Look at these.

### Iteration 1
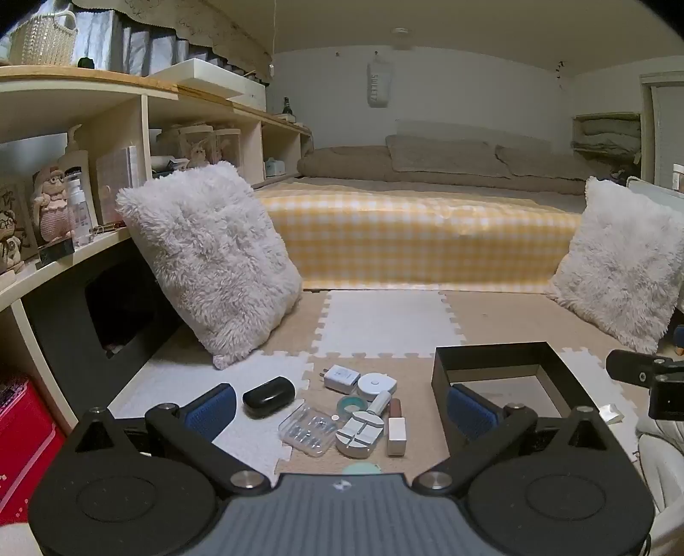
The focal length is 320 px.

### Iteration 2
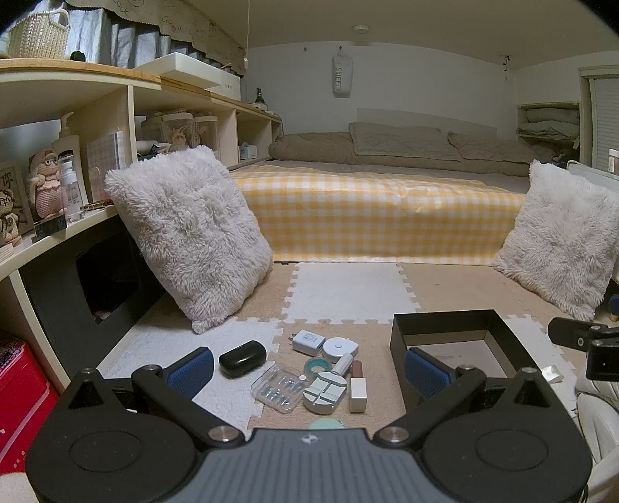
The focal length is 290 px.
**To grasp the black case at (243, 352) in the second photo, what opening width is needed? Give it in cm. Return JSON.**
{"estimate_cm": 4.4}

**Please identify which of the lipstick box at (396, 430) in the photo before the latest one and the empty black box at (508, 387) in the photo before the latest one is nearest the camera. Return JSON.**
{"estimate": "lipstick box"}

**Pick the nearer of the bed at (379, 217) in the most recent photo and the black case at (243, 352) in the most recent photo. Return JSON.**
{"estimate": "black case"}

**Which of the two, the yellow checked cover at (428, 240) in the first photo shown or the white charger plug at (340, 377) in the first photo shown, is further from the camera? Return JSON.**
{"estimate": "yellow checked cover"}

